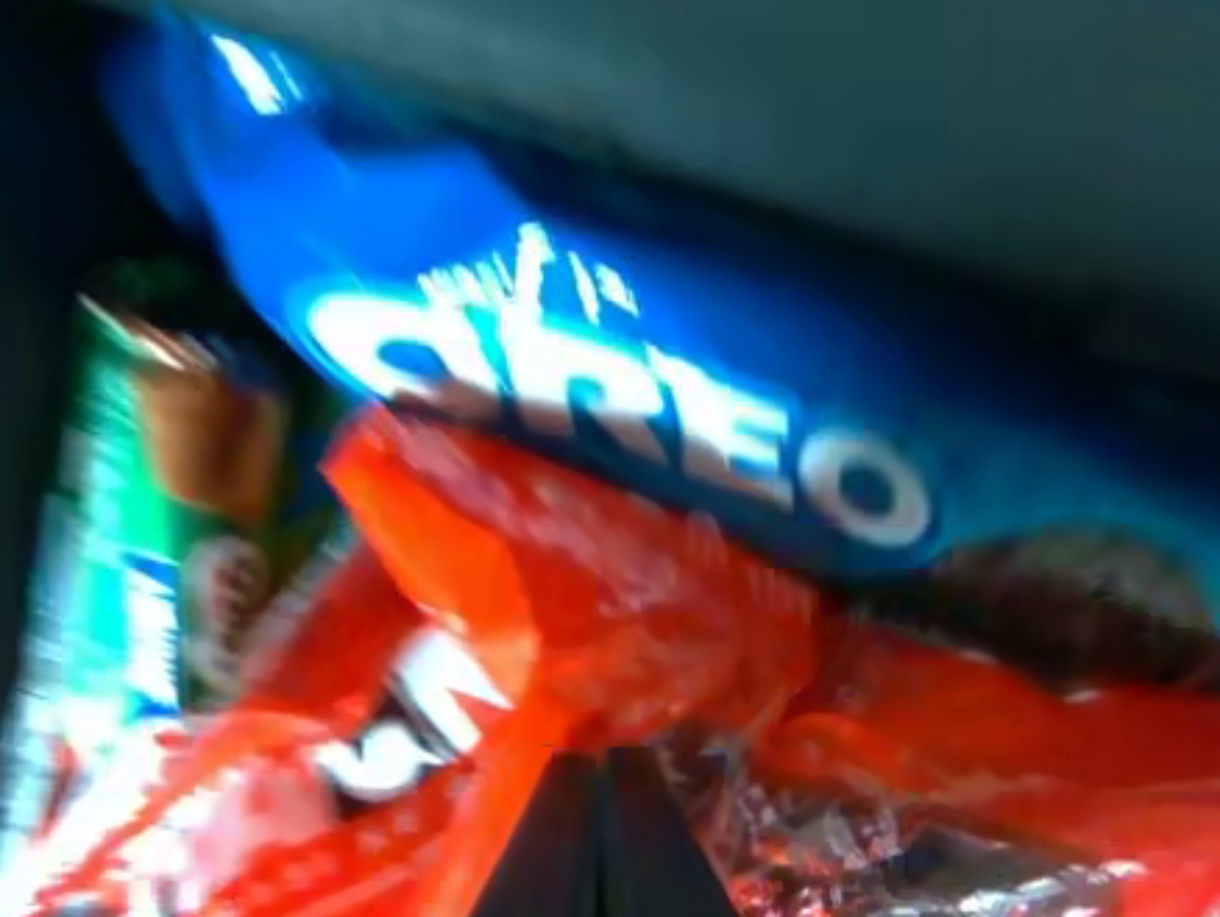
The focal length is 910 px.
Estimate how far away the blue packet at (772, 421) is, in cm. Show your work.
Real size ≈ 3.8 cm
Edges: (732, 531), (833, 257)
Apparent size = √((833 - 732)² + (531 - 257)²) = 292 px
Depth = focal length × real size / apparent size = 910 × 3.8 / 292 = 11.8 cm
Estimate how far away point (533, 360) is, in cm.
11.8
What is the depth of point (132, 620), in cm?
13.9
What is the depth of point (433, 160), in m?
0.114
